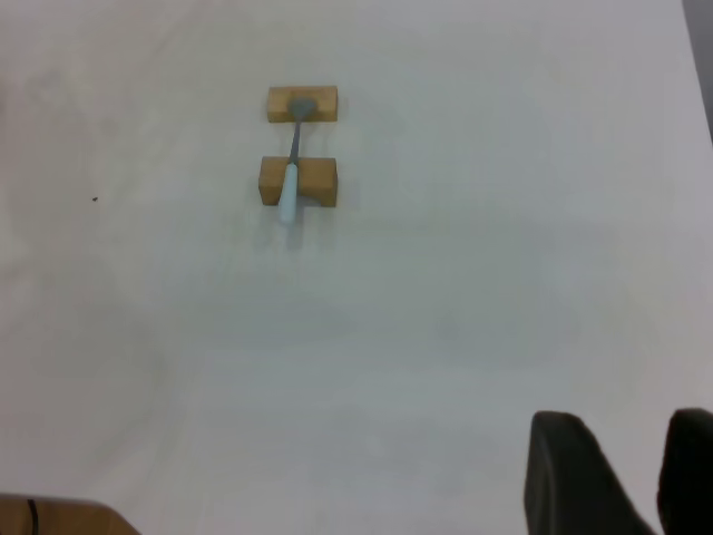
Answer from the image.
Q1. The spoon at (292, 168) is how far from the camera?
A) 85 centimetres B) 135 centimetres C) 53 centimetres D) 214 centimetres
A1. C

Q2. Is pixel (147, 52) less than 100 centimetres out from the lens?
A) No B) Yes
A2. B

Q3. What is the depth value of pixel (507, 291)?
A) 51 centimetres B) 29 centimetres
A3. A

Q4. How far is pixel (462, 399) from me, looking through this camera?
A) 123 centimetres B) 76 centimetres C) 47 centimetres D) 29 centimetres
A4. C

Q5. Find the distance between pixel (462, 399) and the spoon at (292, 168).
A) 36 centimetres B) 22 centimetres
A5. B

Q6. the depth at pixel (402, 310)?
A) 51 centimetres B) 5 centimetres C) 24 centimetres D) 11 centimetres
A6. A

Q7. Camera-wise, pixel (438, 418) or pixel (103, 42), which is closer?
A) pixel (438, 418) B) pixel (103, 42)
A7. A

